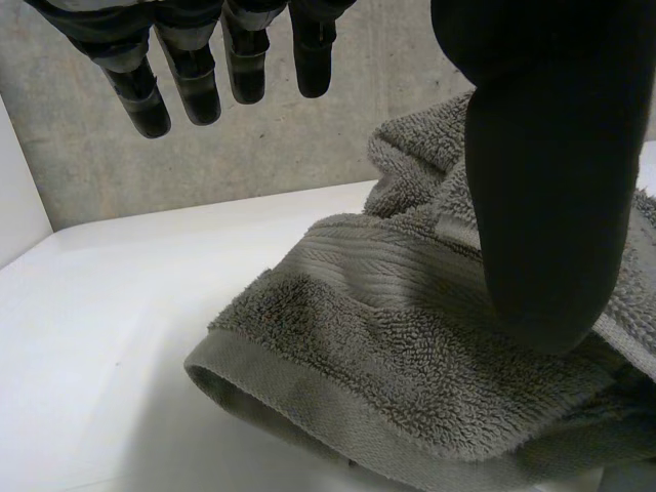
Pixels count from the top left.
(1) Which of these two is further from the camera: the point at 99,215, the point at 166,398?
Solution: point at 99,215
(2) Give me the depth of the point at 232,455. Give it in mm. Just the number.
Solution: 201
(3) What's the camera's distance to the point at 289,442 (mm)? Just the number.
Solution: 206
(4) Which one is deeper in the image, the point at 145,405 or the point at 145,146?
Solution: point at 145,146
